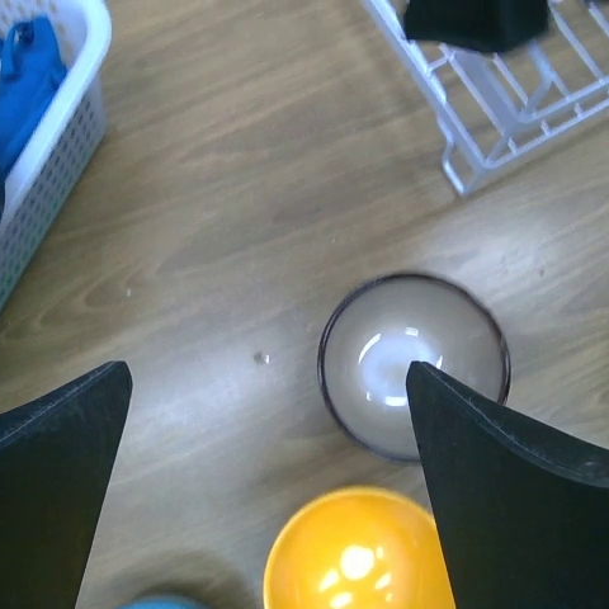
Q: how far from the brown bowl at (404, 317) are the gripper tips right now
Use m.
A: 0.224 metres
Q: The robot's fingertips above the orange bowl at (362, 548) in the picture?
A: yes
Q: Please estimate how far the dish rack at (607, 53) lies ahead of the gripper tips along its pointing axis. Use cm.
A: 32.1 centimetres
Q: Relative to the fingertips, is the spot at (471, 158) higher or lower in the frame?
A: higher
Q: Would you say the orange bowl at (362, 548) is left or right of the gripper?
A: right
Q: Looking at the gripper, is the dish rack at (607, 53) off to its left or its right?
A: right
